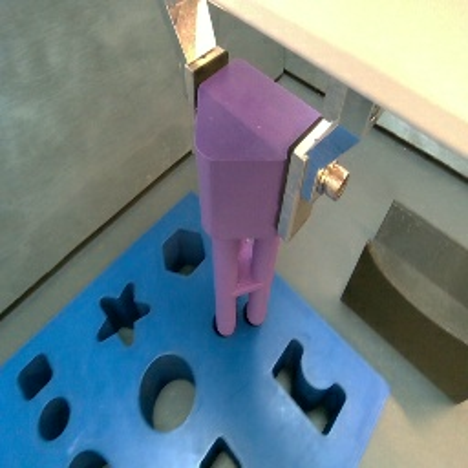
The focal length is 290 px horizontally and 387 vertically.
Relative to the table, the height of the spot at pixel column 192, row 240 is 3.9 cm.
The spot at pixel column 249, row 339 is 4.9 cm above the table.
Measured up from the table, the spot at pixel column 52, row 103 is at 9.2 cm.
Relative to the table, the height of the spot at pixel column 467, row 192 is 0.0 cm.
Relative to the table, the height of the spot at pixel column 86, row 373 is 4.9 cm.
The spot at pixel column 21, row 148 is 7.9 cm above the table.
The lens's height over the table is 26.5 cm.
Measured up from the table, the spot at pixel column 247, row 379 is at 4.9 cm.
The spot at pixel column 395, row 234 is 1.6 cm above the table.
